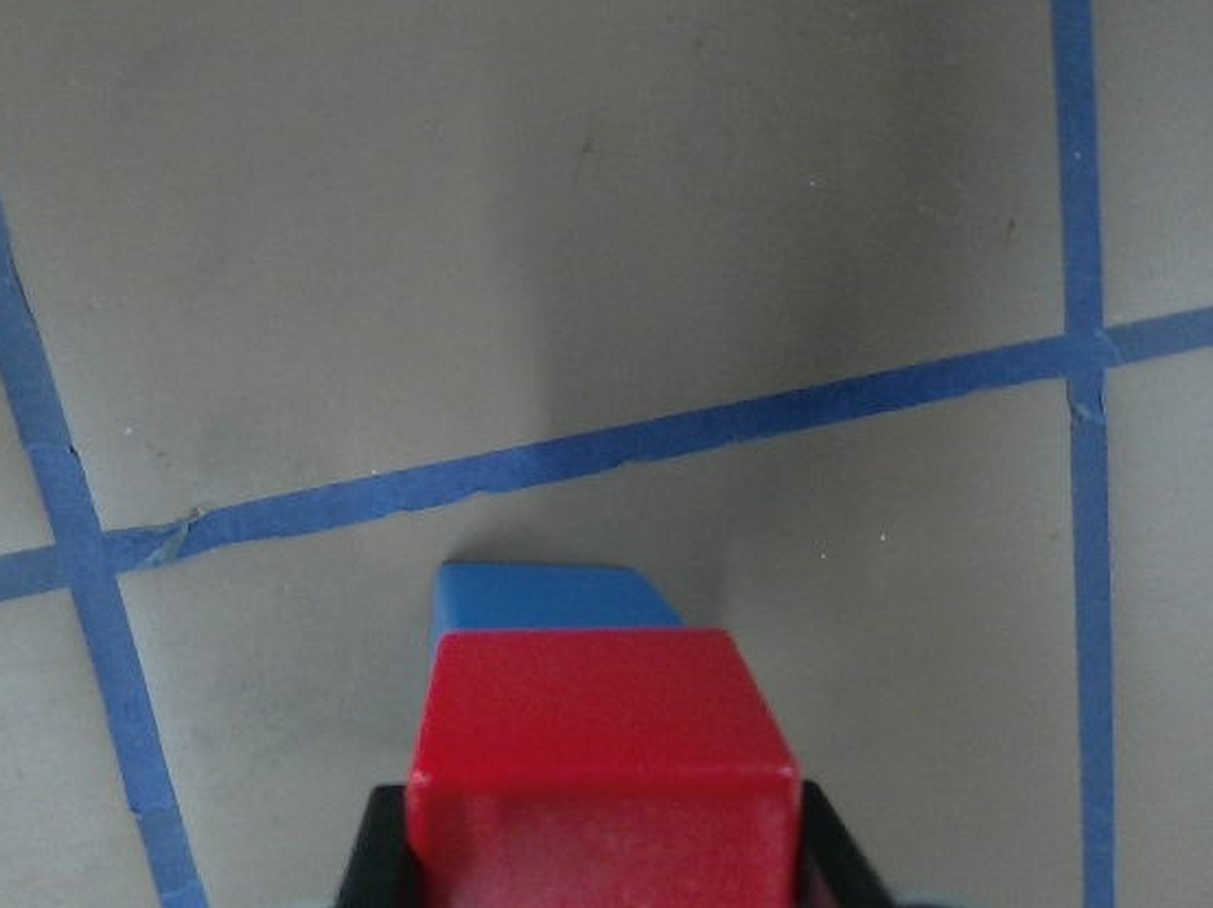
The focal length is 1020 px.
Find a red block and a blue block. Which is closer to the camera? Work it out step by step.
Red block: at (603, 797), depth ≈ 13.3 cm
Blue block: at (480, 596), depth ≈ 21.4 cm
Depths: 13.3 < 21.4
Answer: red block
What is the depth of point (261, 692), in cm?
23.4
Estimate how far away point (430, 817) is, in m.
0.13
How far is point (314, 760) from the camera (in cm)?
23.9
